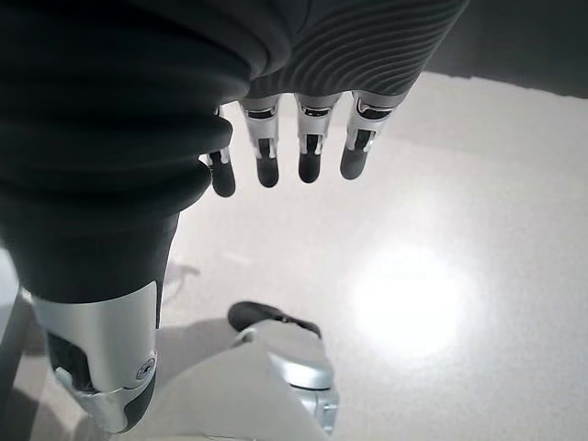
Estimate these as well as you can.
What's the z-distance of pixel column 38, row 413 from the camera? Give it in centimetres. Looks like 55.6 centimetres.
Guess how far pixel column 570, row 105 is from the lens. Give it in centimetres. 63.1 centimetres or so.
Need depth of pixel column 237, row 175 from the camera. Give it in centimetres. Roughly 63.2 centimetres.
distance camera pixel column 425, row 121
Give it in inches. Depth: 25.0 inches.
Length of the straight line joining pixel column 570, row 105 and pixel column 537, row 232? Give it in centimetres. About 31.1 centimetres.
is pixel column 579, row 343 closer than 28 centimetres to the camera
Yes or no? No.
